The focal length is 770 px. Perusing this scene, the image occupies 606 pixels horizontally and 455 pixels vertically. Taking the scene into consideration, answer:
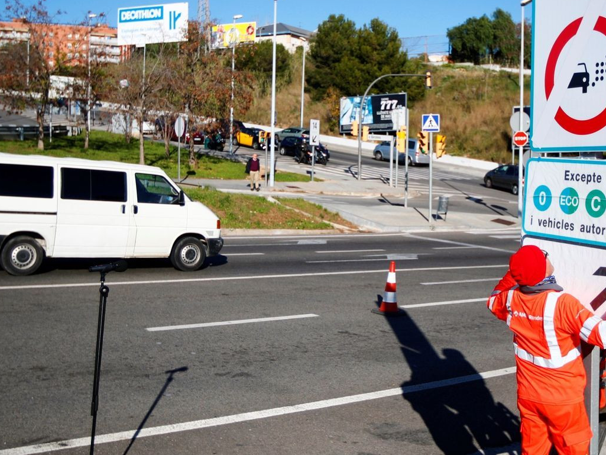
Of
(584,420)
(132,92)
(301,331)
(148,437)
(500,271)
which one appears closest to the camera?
(584,420)

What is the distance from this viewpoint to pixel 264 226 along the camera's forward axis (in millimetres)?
23353

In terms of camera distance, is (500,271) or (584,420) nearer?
(584,420)

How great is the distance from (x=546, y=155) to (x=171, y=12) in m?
63.1

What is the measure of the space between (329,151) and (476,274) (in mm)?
45962

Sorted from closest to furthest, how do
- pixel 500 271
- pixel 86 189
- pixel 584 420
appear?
pixel 584 420, pixel 86 189, pixel 500 271

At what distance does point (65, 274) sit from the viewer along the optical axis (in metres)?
13.3

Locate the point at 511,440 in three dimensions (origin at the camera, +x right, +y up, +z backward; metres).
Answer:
(1.73, -1.77, -6.35)

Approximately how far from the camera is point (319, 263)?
1636 centimetres

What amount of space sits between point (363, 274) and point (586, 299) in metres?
11.0

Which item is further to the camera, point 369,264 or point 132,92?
point 132,92

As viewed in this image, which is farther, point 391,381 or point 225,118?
point 225,118

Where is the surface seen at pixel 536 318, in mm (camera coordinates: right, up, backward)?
(1246, -483, -4057)

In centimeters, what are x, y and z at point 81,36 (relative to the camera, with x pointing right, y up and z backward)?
(-1235, 1066, -4347)

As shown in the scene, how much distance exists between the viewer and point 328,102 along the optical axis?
7286cm

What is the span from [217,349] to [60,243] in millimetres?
5535

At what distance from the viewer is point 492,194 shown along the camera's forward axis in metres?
41.1

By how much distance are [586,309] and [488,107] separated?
6679cm

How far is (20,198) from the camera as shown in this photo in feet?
42.2

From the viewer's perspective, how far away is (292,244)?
789 inches

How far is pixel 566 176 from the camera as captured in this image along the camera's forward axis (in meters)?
4.15

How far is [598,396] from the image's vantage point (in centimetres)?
430

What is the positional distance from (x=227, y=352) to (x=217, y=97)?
3098 cm
